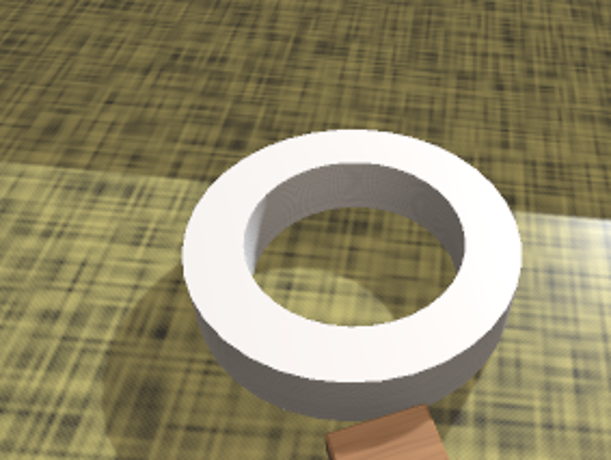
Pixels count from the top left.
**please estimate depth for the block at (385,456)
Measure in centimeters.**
19.4 cm

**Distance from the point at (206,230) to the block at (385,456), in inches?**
3.9 in

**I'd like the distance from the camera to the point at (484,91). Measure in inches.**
13.0 in

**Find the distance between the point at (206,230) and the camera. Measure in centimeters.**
24.3 cm

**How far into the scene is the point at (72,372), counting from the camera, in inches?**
9.3 in

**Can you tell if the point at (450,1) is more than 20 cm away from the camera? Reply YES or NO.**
YES

